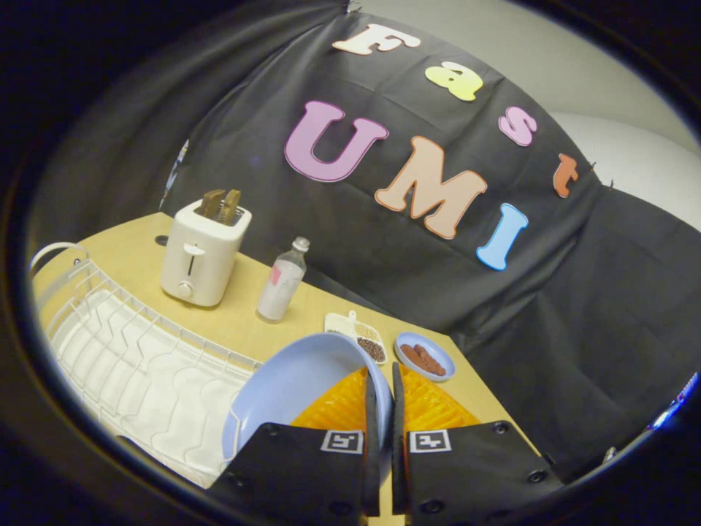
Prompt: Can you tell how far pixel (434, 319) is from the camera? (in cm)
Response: 92.5cm

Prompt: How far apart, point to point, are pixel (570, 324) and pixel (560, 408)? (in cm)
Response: 47.5cm

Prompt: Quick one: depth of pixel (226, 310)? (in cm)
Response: 44.4cm

